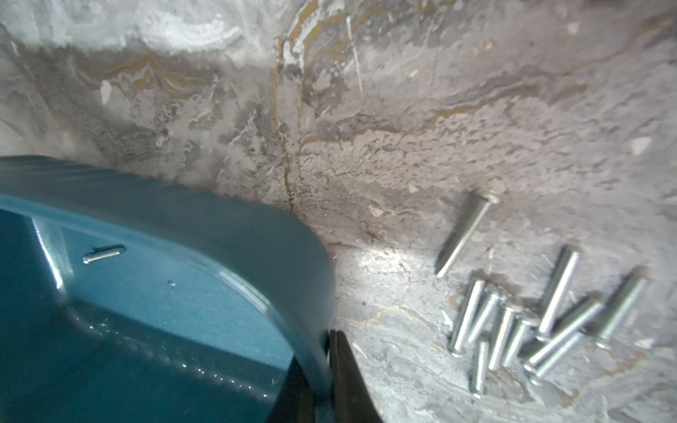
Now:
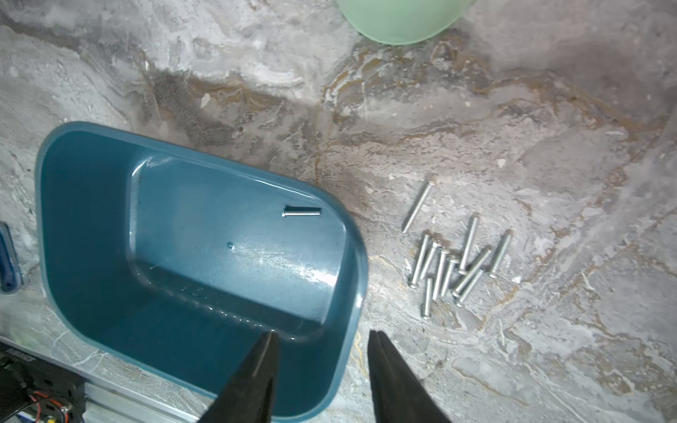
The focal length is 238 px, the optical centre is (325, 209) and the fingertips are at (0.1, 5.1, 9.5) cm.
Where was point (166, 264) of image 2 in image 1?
[108, 305]
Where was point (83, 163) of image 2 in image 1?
out of view
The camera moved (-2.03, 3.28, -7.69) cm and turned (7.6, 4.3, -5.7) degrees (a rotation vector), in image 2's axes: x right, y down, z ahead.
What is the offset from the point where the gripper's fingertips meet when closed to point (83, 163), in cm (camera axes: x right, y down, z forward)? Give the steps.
In image 1: out of view, so can't triangulate
Depth ≈ 18.1 cm
Right of the camera ≈ -18.5 cm
Down from the camera ≈ -3.3 cm
Offset = (right, down, depth) - fingertips = (-18.5, -3.3, 18.1) - (0.1, 5.1, 9.5) = (-18.6, -8.4, 8.6) cm
Between the fingers? no
